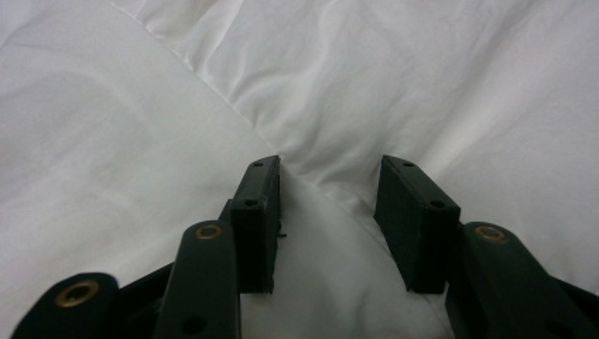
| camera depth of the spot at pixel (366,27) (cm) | 18 |
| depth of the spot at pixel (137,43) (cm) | 21 |
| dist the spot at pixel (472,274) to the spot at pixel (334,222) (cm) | 10 |
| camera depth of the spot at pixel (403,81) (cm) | 17 |
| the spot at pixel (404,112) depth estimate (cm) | 17 |
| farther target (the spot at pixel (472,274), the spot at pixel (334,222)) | spot at pixel (334,222) |
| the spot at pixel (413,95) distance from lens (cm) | 17 |
